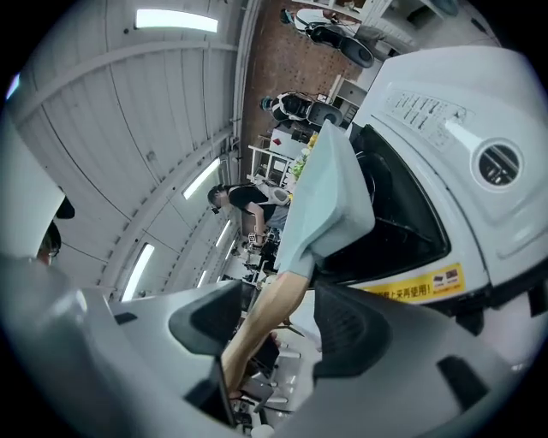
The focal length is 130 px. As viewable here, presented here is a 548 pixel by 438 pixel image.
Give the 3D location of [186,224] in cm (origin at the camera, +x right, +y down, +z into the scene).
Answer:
(-235.0, 12.2, 296.1)

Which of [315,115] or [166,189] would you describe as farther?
[166,189]

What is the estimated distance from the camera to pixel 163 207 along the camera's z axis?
6.633ft

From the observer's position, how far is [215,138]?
262.6cm

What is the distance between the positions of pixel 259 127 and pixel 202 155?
63.54 inches

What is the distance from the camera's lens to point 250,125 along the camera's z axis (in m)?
2.895

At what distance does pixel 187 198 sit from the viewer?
216.5cm

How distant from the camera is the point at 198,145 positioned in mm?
2339

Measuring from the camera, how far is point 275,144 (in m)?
2.615

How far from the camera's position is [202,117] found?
202.2 centimetres

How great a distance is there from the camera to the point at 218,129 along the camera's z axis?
8.936 ft

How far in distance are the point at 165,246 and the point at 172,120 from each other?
8.312ft

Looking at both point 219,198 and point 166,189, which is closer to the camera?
point 219,198

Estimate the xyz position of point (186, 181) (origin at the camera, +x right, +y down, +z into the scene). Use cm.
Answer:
(-197.4, -83.3, 242.8)

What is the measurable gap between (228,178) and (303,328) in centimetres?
422.9

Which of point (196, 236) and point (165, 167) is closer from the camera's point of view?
point (165, 167)

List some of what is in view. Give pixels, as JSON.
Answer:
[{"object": "stove", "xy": [444, 129]}, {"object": "pan", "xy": [330, 198]}, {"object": "handle", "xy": [261, 329]}]

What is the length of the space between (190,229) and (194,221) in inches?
9.97
